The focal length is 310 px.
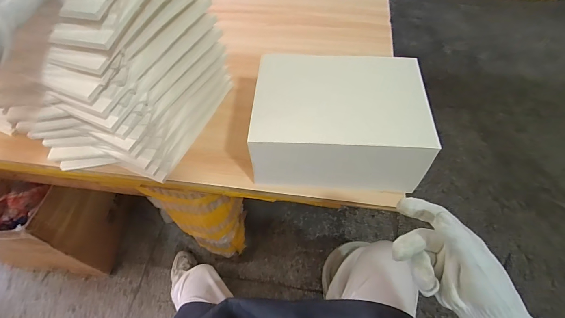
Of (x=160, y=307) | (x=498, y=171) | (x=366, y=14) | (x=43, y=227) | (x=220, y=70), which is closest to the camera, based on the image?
(x=220, y=70)

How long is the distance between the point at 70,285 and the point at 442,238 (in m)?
1.396

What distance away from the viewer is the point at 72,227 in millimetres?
1012

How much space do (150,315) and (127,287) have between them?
0.146m

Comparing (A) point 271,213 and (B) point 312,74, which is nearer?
(B) point 312,74

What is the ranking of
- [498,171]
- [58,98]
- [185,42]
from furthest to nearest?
[498,171] > [185,42] > [58,98]

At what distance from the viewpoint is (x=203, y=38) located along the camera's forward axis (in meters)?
0.517

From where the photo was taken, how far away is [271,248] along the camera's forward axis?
127.2 cm

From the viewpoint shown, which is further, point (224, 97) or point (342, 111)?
point (224, 97)

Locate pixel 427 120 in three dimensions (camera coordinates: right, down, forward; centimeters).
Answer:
(20.7, -5.6, 44.9)

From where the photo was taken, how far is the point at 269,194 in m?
0.531

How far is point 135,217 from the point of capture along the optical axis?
129.0cm

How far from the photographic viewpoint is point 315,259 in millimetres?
1257

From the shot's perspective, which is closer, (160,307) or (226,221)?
(226,221)

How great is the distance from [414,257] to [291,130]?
0.236 meters

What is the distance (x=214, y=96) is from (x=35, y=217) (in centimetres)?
68.6

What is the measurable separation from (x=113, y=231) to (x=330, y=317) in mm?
1047

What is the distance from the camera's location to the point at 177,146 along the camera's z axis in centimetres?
55.5

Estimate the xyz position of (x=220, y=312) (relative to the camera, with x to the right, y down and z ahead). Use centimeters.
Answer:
(-12.0, 29.7, 60.9)

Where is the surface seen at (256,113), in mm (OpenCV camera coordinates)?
(-39, -69, 469)

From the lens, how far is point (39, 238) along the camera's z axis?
2.945 ft

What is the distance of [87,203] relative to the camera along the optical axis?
3.498 ft

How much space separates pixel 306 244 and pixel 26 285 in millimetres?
1108
